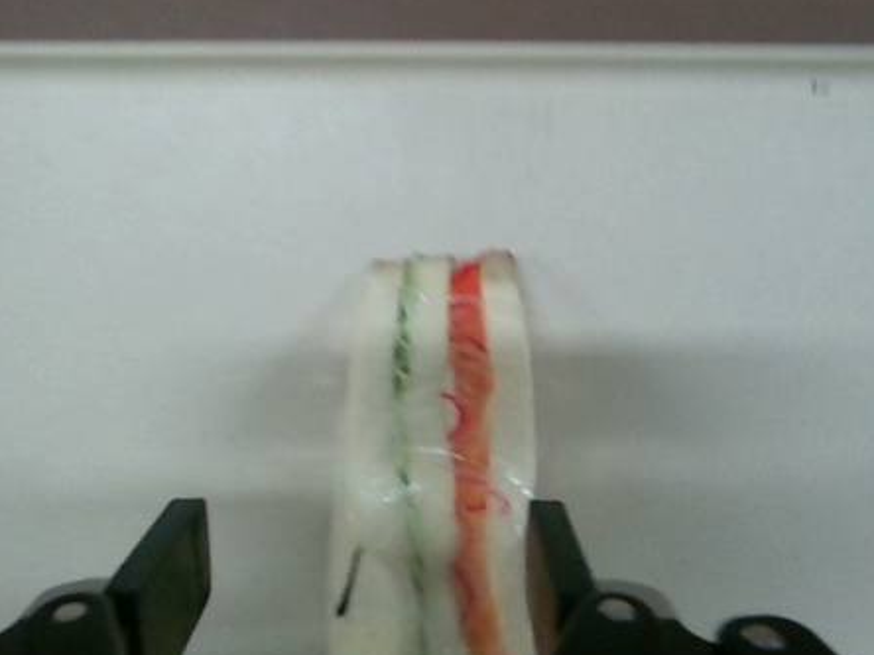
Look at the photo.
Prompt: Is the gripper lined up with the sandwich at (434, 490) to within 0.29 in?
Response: No.

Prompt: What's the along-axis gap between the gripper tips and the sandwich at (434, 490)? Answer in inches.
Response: Estimated 1.6 in.

